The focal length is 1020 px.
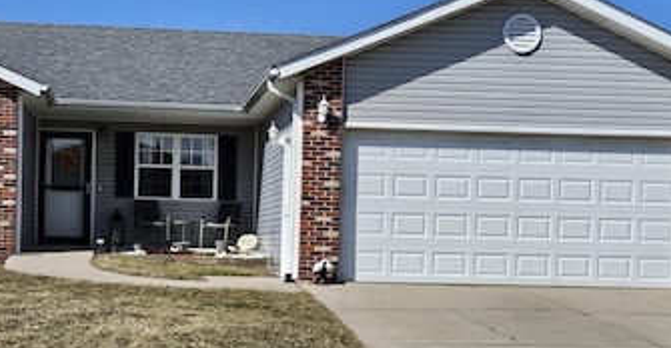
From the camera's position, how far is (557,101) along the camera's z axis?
46.9ft

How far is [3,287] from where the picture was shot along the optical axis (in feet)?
41.3

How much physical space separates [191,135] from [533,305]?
332 inches

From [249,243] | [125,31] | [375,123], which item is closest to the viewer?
[375,123]

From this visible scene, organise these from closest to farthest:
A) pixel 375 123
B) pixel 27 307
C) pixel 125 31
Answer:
pixel 27 307, pixel 375 123, pixel 125 31

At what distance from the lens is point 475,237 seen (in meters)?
14.2

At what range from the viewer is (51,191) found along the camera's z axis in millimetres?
18545

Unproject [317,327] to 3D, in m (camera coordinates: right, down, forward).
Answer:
(-0.19, 1.54, 10.34)

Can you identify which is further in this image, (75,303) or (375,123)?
(375,123)

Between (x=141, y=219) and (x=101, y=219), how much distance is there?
816 millimetres

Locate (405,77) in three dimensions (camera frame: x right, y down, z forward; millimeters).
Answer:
(958, -1337, 14029)

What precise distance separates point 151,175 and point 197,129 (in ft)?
4.03

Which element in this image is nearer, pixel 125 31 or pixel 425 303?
pixel 425 303

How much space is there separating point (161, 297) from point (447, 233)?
13.8 feet

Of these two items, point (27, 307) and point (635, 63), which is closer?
point (27, 307)

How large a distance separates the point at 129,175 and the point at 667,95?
942 cm

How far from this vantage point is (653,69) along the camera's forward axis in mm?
14493

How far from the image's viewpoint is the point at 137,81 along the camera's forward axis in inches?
733

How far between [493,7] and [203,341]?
7073 mm

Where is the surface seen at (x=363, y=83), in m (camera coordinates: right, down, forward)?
(0.38, -1.25, 13.94)

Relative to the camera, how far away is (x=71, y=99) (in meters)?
17.3

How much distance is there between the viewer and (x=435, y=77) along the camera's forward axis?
46.2 ft

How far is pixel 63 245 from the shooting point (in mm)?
18405
